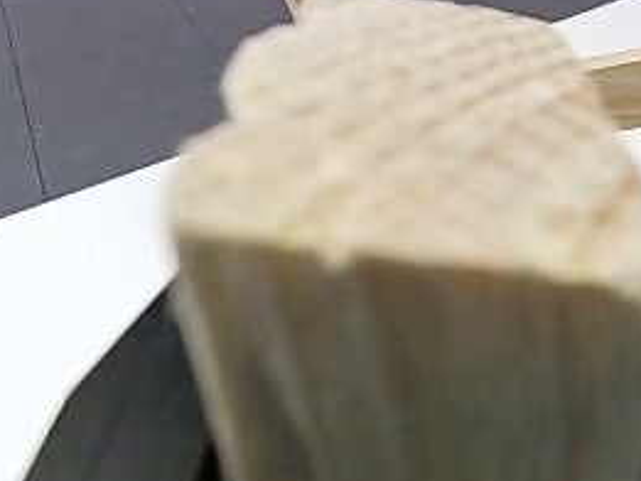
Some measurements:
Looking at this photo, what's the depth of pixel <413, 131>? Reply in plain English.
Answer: From the lens, pixel <413, 131> is about 0.062 m away.
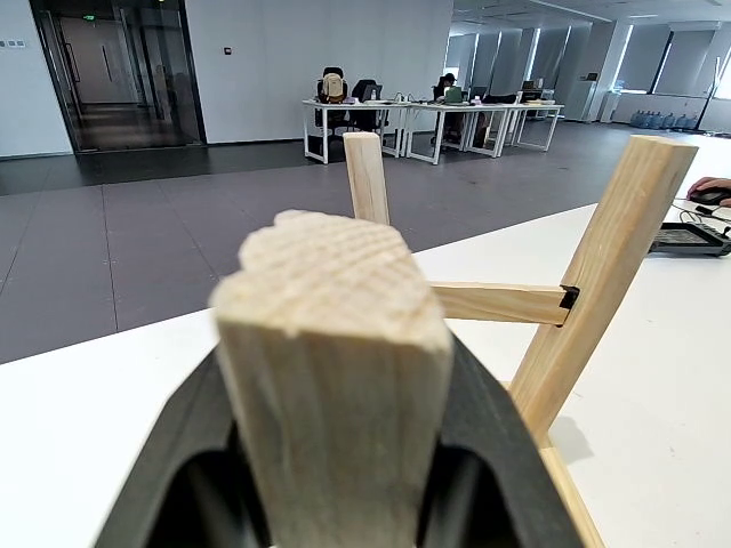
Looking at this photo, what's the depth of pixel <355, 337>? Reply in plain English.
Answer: From the lens, pixel <355, 337> is about 0.053 m away.
